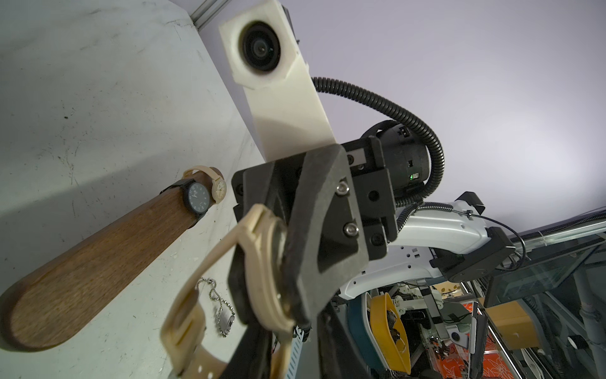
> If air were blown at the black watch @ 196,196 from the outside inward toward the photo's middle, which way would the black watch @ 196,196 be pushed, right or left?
right
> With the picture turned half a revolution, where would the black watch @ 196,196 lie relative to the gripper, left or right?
right
